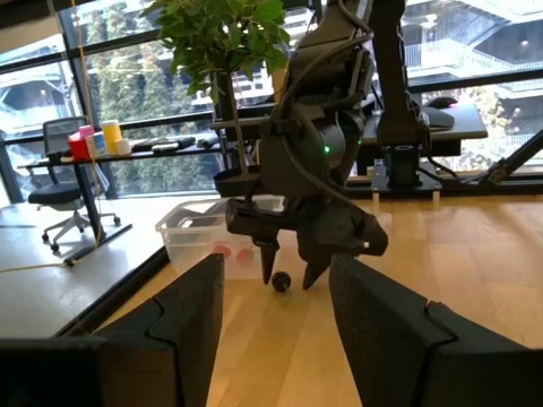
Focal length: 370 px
Could you estimate how much farther pixel <46, 218> is from the camera than pixel <36, 300>? I need it in m. 1.45 meters.
Where along the depth axis is pixel <145, 375>, counting from the camera? I need it in m. 0.04 meters.
I need to know if pixel <524, 167> is closer than 0.4 meters to the camera. No.
What is the distance between the camera and pixel <25, 22>? I need it in m. 3.30 meters.
Would pixel <62, 300> be farther from the viewpoint than pixel <105, 247>? No.
